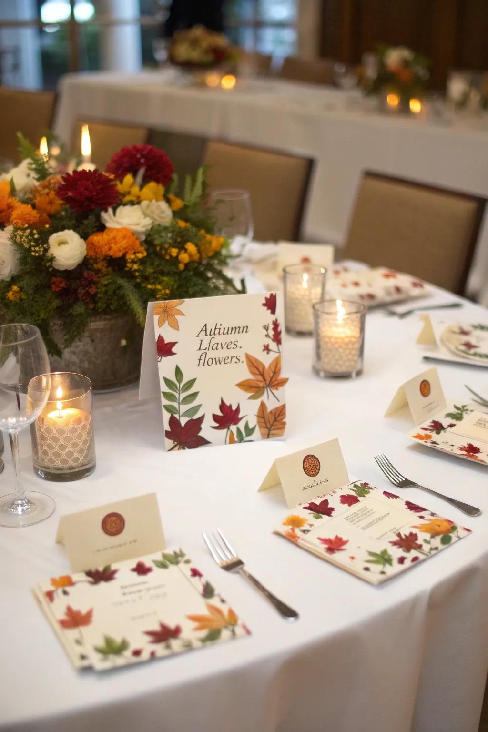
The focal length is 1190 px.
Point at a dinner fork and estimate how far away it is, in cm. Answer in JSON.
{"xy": [412, 484], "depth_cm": 127.0}
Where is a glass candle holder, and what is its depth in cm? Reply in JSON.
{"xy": [64, 430], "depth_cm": 126.4}
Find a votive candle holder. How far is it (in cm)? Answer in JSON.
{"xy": [339, 338], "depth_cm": 151.7}
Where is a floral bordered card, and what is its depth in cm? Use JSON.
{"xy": [136, 610], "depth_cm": 107.8}
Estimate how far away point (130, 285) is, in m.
1.402
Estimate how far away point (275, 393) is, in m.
1.389
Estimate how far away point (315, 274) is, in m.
1.674
